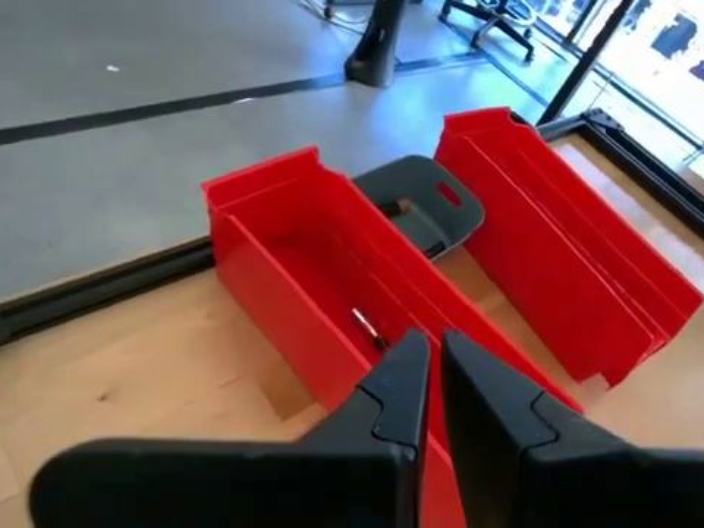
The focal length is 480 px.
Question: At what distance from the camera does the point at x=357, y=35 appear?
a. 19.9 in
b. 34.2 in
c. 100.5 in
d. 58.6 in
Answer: c.

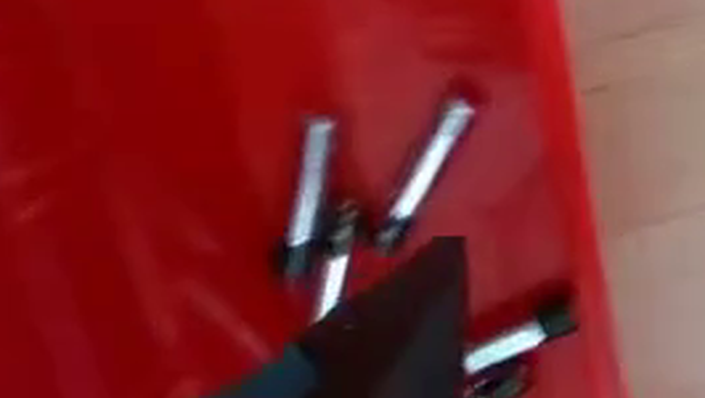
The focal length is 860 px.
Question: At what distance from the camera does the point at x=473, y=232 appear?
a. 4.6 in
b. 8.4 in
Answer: b.

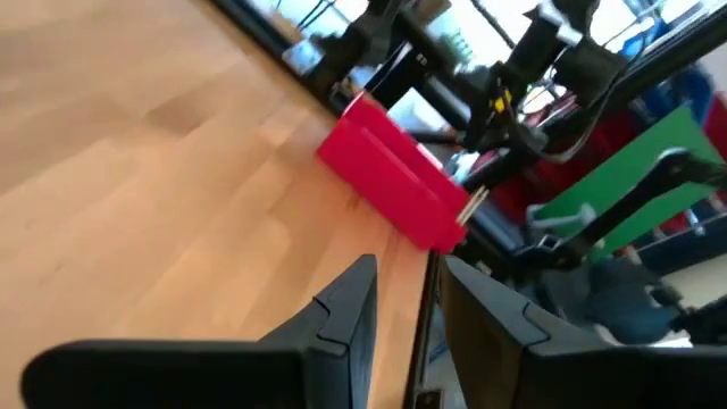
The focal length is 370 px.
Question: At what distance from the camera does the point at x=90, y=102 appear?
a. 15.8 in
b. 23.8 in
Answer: a.

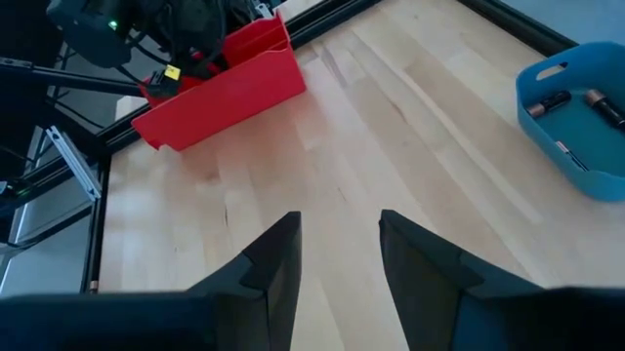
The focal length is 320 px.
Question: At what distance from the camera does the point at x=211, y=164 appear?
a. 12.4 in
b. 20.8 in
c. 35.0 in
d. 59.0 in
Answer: b.

